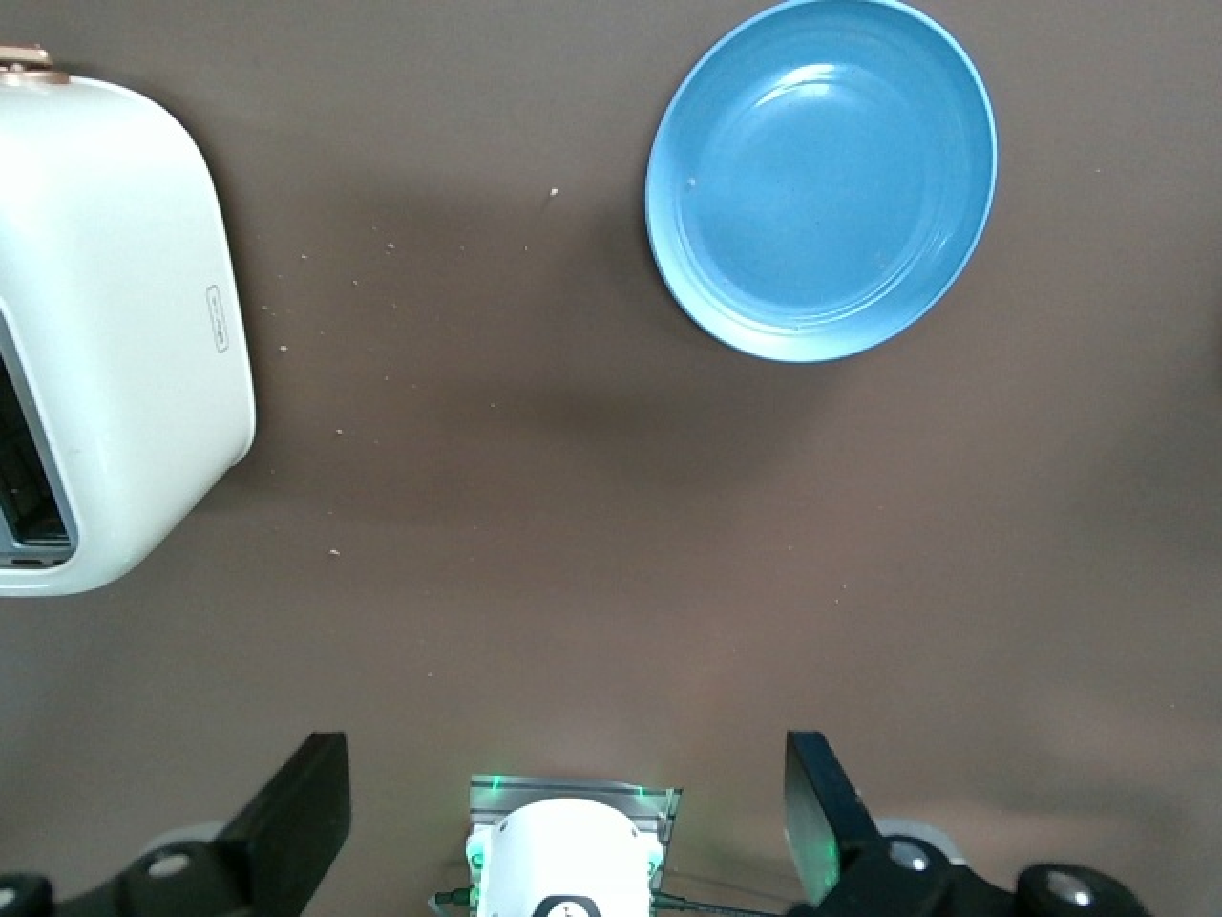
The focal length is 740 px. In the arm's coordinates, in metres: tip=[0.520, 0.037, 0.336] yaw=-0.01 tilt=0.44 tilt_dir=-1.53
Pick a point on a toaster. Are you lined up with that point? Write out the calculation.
Toaster: pixel (125, 381)
Spot straight below the gripper: (584, 289)
Offset right in the image ≈ -0.208 m
Offset up in the image ≈ 0.006 m, after correcting for the viewing angle (in raw pixels, the point is below the landing spot)
Image right, in the arm's axes = (cos(yaw), sin(yaw)) = (cos(-0.01), sin(-0.01)) = (1.000, -0.010)
Image up, in the arm's axes = (-sin(yaw), cos(yaw)) = (0.010, 1.000)
Move = offset right × image right + offset up × image up = -0.208 × (1.000, -0.010) + 0.006 × (0.010, 1.000) = (-0.208, 0.008) m
Target = tip + move = (0.520, 0.037) + (-0.208, 0.008) = (0.312, 0.045) m
Length of the move = √((-0.208)² + 0.008²) = 0.208 m
Lined up (within 0.02 m)? 0.208 ≥ 0.02, so no
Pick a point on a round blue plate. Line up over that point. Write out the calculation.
Round blue plate: pixel (821, 182)
Spot straight below the gripper: (584, 289)
Offset right in the image ≈ 0.140 m
Offset up in the image ≈ 0.061 m
Image right, in the arm's axes = (cos(yaw), sin(yaw)) = (cos(-0.01), sin(-0.01)) = (1.000, -0.010)
Image up, in the arm's axes = (-sin(yaw), cos(yaw)) = (0.010, 1.000)
Move = offset right × image right + offset up × image up = 0.140 × (1.000, -0.010) + 0.061 × (0.010, 1.000) = (0.141, 0.060) m
Target = tip + move = (0.520, 0.037) + (0.141, 0.060) = (0.661, 0.097) m
Length of the move = √(0.141² + 0.060²) = 0.153 m
Already lined up (within 0.02 m)? 0.153 ≥ 0.02, so no
